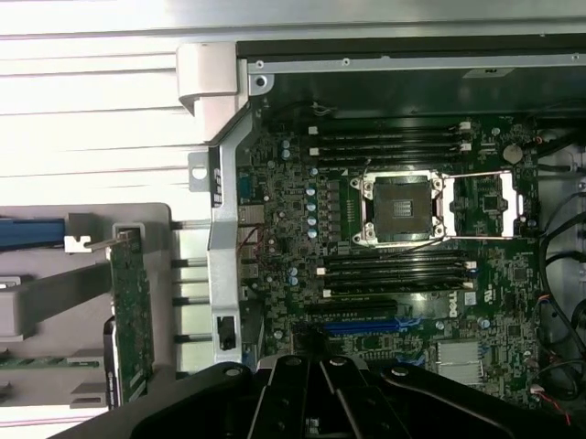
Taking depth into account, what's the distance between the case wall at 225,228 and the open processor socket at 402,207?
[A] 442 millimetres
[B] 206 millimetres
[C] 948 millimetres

B

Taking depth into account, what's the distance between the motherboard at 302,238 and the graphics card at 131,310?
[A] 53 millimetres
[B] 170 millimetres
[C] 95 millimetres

B

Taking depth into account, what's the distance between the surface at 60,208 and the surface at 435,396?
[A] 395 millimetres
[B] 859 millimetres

A

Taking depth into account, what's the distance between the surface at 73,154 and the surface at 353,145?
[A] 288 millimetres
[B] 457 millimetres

A

